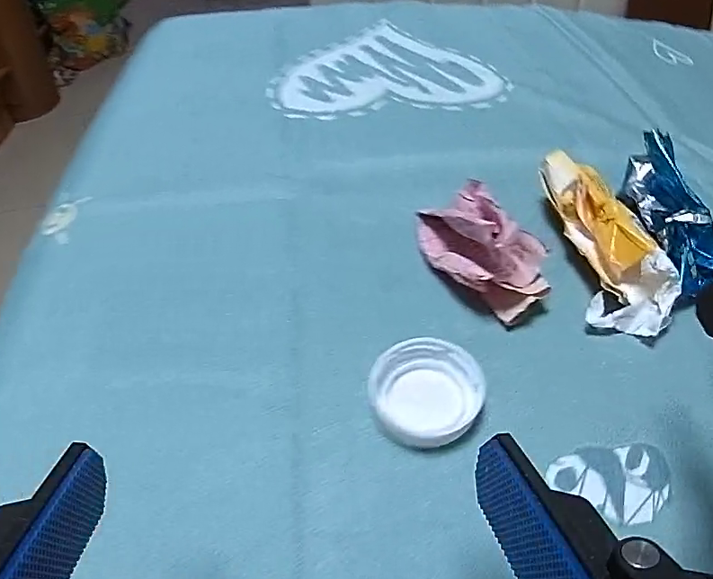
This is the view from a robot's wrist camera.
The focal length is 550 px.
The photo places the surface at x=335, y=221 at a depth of 26 cm.
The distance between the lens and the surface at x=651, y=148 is 24 cm.
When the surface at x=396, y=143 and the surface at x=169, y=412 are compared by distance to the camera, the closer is the surface at x=169, y=412.
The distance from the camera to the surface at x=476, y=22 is 44 cm.
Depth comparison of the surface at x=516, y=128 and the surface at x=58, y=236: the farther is the surface at x=516, y=128.
